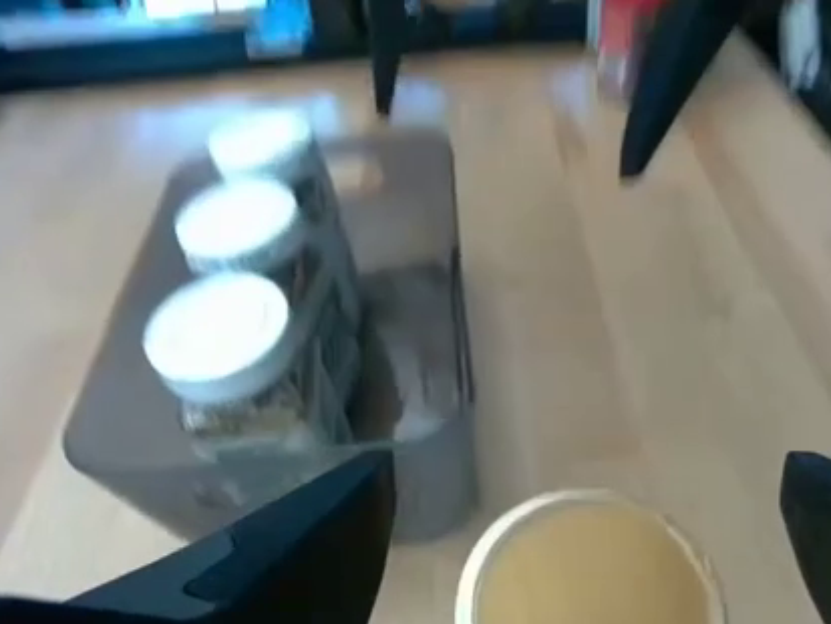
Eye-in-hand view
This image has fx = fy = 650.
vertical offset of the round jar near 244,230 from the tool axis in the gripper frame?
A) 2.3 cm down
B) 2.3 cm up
B
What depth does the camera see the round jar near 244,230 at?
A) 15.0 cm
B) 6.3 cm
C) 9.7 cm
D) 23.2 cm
D
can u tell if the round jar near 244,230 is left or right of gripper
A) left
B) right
A
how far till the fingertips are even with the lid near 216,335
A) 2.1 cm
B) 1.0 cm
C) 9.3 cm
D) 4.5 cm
C
